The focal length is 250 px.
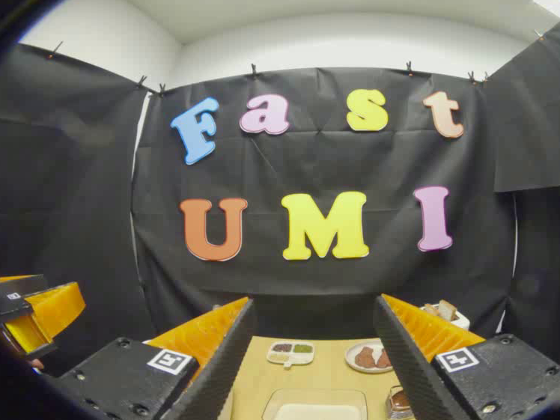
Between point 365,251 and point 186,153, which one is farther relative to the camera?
point 186,153

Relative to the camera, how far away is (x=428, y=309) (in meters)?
0.633

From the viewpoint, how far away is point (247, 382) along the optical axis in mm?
556

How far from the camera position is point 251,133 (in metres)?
1.094

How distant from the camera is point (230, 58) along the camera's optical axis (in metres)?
1.444

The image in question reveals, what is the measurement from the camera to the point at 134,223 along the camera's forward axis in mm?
1086

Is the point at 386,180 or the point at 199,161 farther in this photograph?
the point at 199,161

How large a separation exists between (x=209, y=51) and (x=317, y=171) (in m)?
1.561

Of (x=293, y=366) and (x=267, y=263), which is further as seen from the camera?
(x=267, y=263)

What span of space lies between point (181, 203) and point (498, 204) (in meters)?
1.551

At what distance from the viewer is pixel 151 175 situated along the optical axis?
1124 mm

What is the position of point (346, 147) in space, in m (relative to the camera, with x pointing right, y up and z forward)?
(0.293, 0.322, 1.013)

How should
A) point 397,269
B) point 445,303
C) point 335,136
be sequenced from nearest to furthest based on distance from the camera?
1. point 445,303
2. point 397,269
3. point 335,136

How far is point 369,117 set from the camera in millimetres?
1000

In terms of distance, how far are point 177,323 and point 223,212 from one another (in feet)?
2.349

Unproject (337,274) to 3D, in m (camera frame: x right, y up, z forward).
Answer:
(0.239, -0.314, 0.971)

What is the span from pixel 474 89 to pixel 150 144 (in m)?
1.863

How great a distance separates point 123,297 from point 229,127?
1085mm

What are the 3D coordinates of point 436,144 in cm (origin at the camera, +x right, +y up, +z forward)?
(72.4, 35.1, 91.5)

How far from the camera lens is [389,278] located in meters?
0.915

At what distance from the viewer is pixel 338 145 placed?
3.351ft

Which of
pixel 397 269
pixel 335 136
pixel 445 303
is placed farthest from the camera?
pixel 335 136

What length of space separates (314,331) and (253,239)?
54.7 cm
